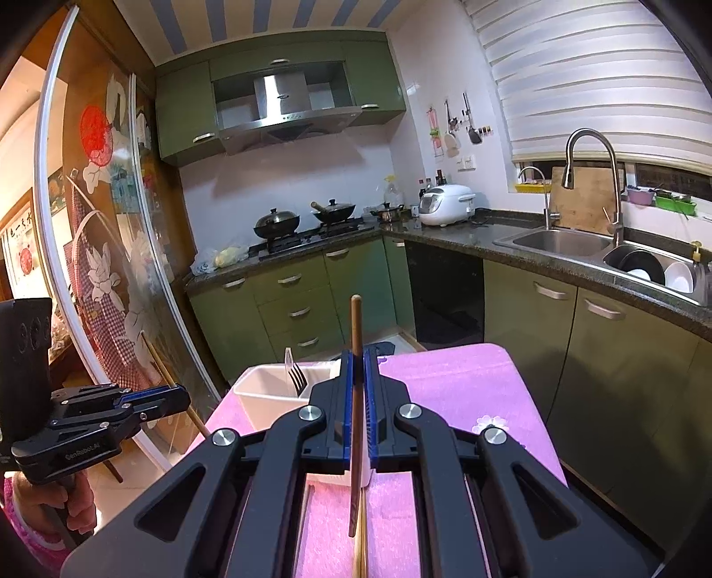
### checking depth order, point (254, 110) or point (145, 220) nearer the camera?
Point (145, 220), I think.

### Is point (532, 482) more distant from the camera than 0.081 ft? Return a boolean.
True

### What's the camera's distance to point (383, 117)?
Depth: 6.1 ft.

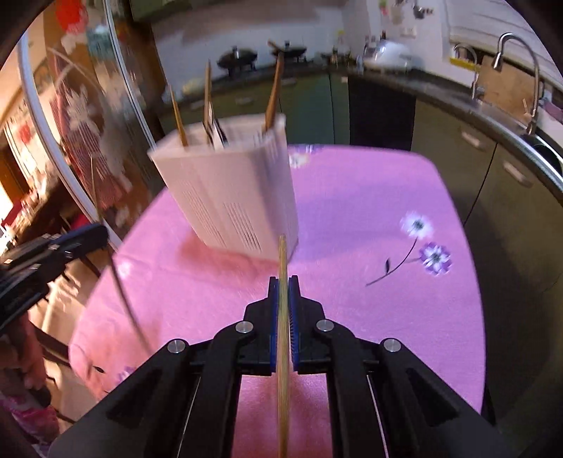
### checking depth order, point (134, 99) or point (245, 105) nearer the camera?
Point (134, 99), I think.

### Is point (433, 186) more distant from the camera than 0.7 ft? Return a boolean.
True

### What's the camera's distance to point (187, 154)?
Depth: 0.6 ft.

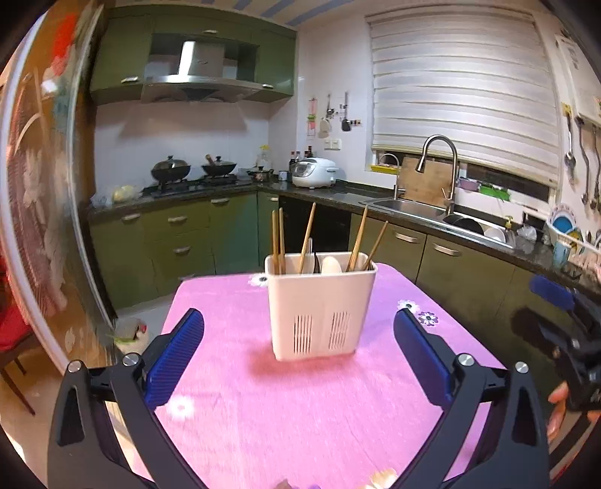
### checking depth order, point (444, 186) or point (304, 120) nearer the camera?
Point (444, 186), I think.

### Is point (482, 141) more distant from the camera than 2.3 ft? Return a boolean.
True

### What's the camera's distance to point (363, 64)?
Depth: 4.4 ft.

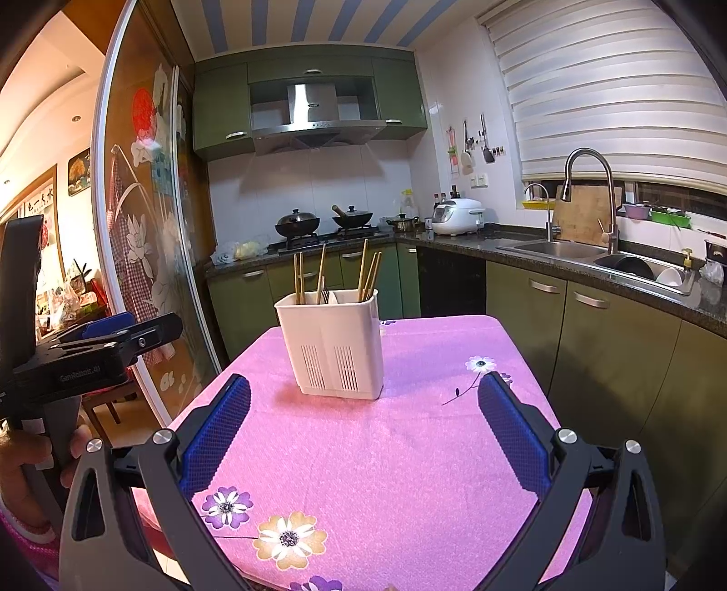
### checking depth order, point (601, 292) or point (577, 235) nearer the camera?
Point (601, 292), I think.

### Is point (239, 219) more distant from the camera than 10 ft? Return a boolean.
False

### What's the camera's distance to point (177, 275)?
Depth: 3.9 ft.

